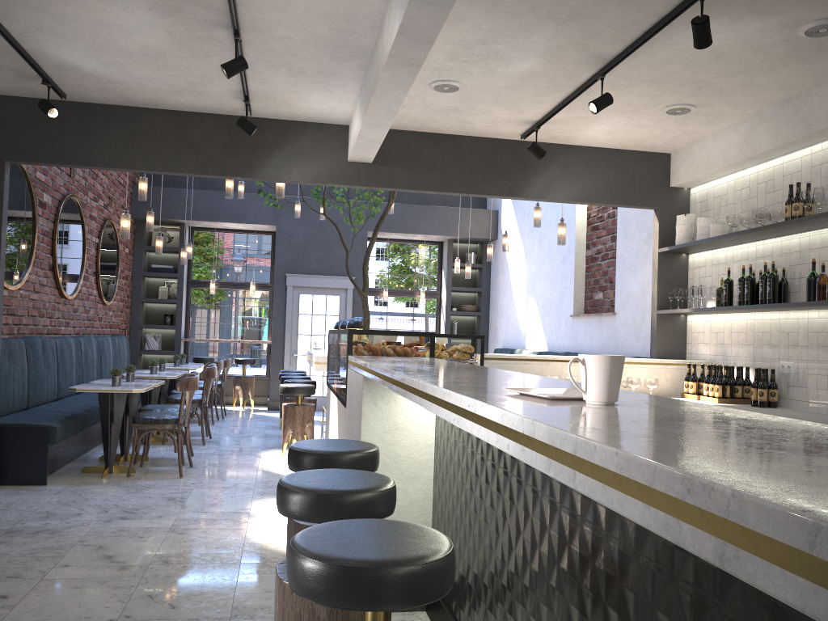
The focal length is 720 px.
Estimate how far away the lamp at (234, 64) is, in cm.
413.4
